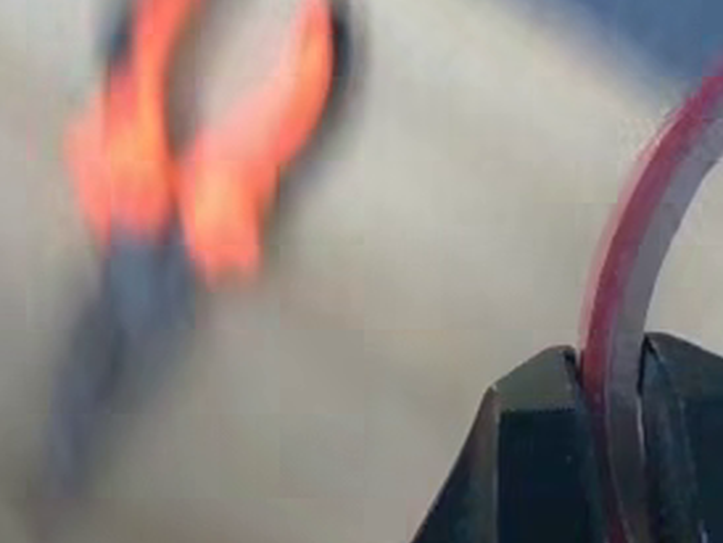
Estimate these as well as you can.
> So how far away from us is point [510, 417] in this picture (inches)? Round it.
3 in.
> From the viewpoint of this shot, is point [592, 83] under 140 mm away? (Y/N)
N.
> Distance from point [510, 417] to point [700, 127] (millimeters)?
35 mm.
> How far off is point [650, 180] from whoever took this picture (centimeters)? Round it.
10 cm.
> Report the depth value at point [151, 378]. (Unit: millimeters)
254 mm.
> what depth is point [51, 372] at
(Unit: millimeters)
248 mm.
